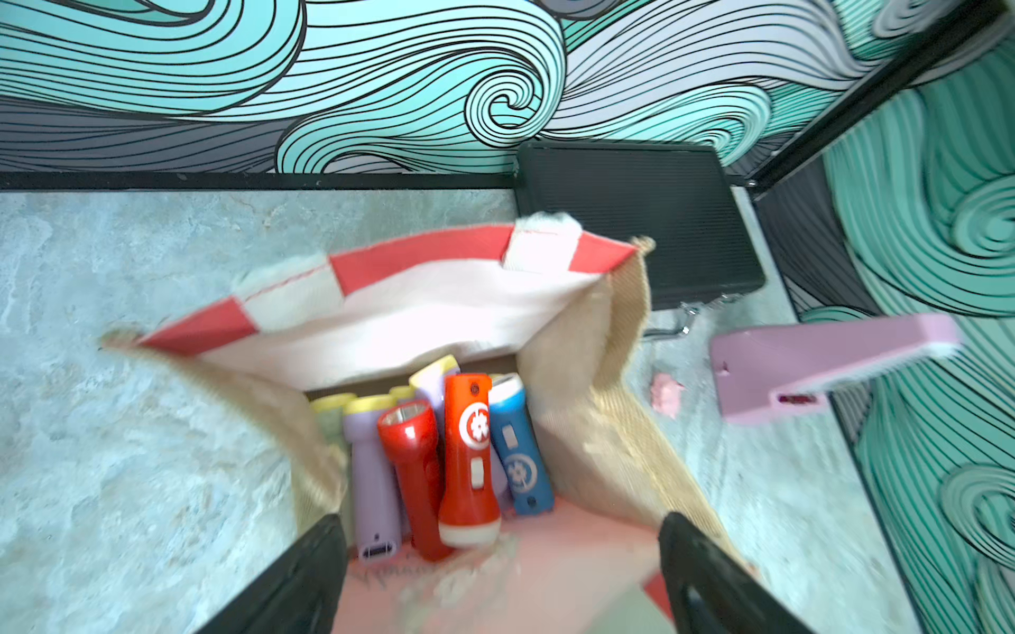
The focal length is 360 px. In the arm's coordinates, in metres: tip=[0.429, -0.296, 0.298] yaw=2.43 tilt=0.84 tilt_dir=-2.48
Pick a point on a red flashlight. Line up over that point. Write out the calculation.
Red flashlight: pixel (412, 477)
Spot straight below the gripper: (447, 484)
Gap right in the picture ≈ -0.027 m
Gap up in the picture ≈ 0.003 m
Picture right, in the arm's axes = (cos(yaw), sin(yaw)) = (cos(2.43), sin(2.43)) = (-0.757, 0.653)
Picture up, in the arm's axes = (-sin(yaw), cos(yaw)) = (-0.653, -0.757)
Move = gap right * picture right + gap up * picture up = -0.027 * (-0.757, 0.653) + 0.003 * (-0.653, -0.757) = (0.018, -0.020) m
Goal = tip + move = (0.429, -0.296) + (0.018, -0.020) = (0.447, -0.316) m
Length of the move = sqrt(0.018^2 + (-0.020)^2) = 0.027 m
Lined up already (within 0.02 m)? 0.027 >= 0.02, so no
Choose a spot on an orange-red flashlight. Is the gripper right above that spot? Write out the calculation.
Orange-red flashlight: pixel (470, 460)
Spot straight below the gripper: (447, 484)
Gap right in the picture ≈ 0.016 m
Gap up in the picture ≈ 0.015 m
Picture right, in the arm's axes = (cos(yaw), sin(yaw)) = (cos(2.43), sin(2.43)) = (-0.757, 0.653)
Picture up, in the arm's axes = (-sin(yaw), cos(yaw)) = (-0.653, -0.757)
Move = gap right * picture right + gap up * picture up = 0.016 * (-0.757, 0.653) + 0.015 * (-0.653, -0.757) = (-0.022, -0.001) m
Goal = tip + move = (0.429, -0.296) + (-0.022, -0.001) = (0.407, -0.297) m
Length of the move = sqrt((-0.022)^2 + (-0.001)^2) = 0.022 m
Lined up (within 0.02 m)? 0.022 >= 0.02, so no
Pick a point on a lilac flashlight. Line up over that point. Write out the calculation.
Lilac flashlight: pixel (371, 483)
Spot straight below the gripper: (447, 484)
Gap right in the picture ≈ -0.060 m
Gap up in the picture ≈ 0.000 m
Picture right, in the arm's axes = (cos(yaw), sin(yaw)) = (cos(2.43), sin(2.43)) = (-0.757, 0.653)
Picture up, in the arm's axes = (-sin(yaw), cos(yaw)) = (-0.653, -0.757)
Move = gap right * picture right + gap up * picture up = -0.060 * (-0.757, 0.653) + 0.000 * (-0.653, -0.757) = (0.045, -0.039) m
Goal = tip + move = (0.429, -0.296) + (0.045, -0.039) = (0.474, -0.335) m
Length of the move = sqrt(0.045^2 + (-0.039)^2) = 0.060 m
Lined up already (within 0.02 m)? 0.060 >= 0.02, so no
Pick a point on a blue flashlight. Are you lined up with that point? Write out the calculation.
Blue flashlight: pixel (518, 467)
Spot straight below the gripper: (447, 484)
Gap right in the picture ≈ 0.065 m
Gap up in the picture ≈ 0.009 m
Picture right, in the arm's axes = (cos(yaw), sin(yaw)) = (cos(2.43), sin(2.43)) = (-0.757, 0.653)
Picture up, in the arm's axes = (-sin(yaw), cos(yaw)) = (-0.653, -0.757)
Move = gap right * picture right + gap up * picture up = 0.065 * (-0.757, 0.653) + 0.009 * (-0.653, -0.757) = (-0.055, 0.036) m
Goal = tip + move = (0.429, -0.296) + (-0.055, 0.036) = (0.374, -0.260) m
Length of the move = sqrt((-0.055)^2 + 0.036^2) = 0.066 m
Lined up (within 0.02 m)? 0.066 >= 0.02, so no
